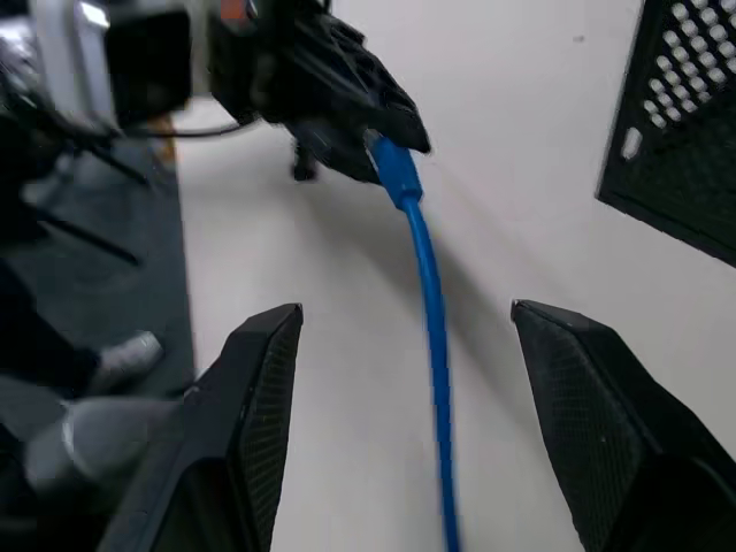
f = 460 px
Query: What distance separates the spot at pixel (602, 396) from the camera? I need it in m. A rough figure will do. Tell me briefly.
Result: 0.07 meters, roughly.
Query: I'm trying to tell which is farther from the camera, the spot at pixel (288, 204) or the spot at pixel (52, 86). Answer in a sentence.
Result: The spot at pixel (288, 204) is deeper.
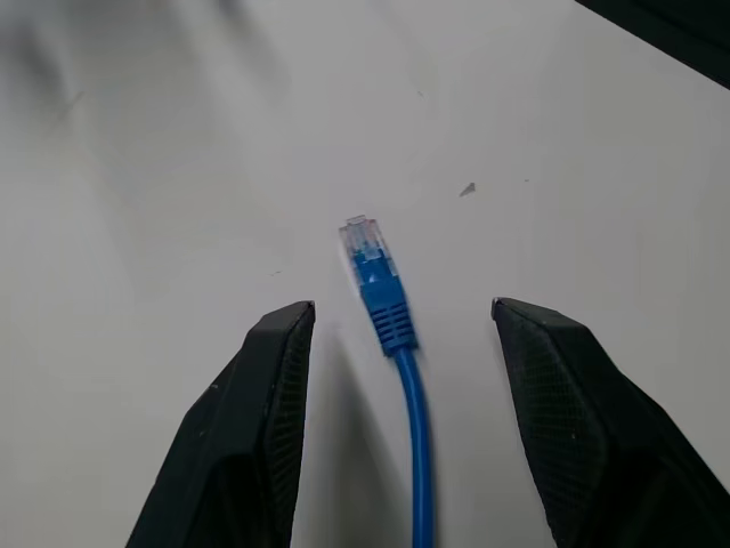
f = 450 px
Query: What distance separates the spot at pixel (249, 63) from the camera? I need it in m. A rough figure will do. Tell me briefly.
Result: 0.18 meters, roughly.
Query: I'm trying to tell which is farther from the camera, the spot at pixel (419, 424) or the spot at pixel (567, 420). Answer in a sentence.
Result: The spot at pixel (419, 424) is deeper.
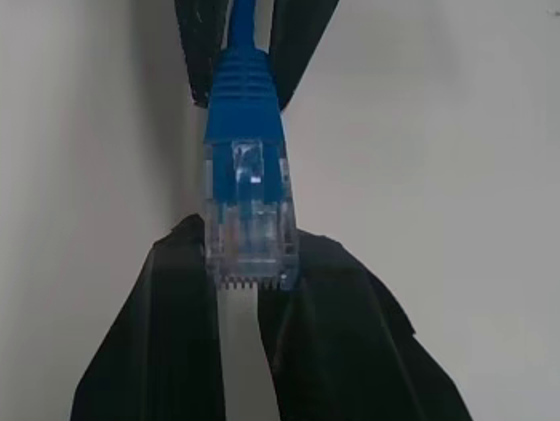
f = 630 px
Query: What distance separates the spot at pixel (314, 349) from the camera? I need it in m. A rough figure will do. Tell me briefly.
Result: 0.07 meters, roughly.
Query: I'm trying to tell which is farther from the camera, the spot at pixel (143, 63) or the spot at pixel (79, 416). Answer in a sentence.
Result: The spot at pixel (143, 63) is deeper.
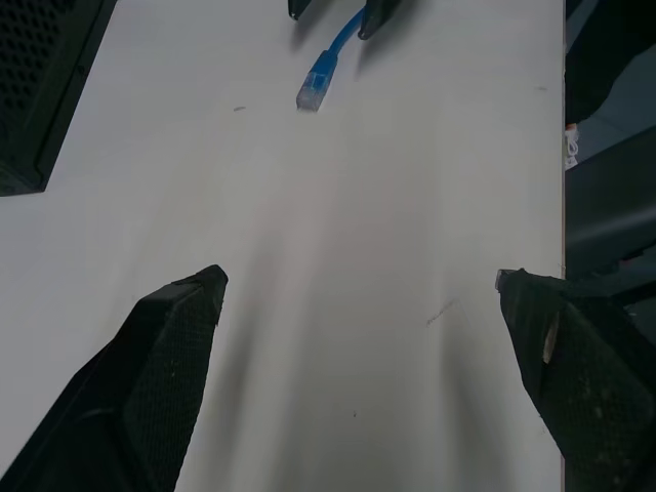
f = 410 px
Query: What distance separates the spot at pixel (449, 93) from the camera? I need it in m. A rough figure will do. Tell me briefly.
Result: 0.20 meters, roughly.
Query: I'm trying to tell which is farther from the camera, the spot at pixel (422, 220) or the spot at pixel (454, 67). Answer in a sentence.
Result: The spot at pixel (454, 67) is deeper.
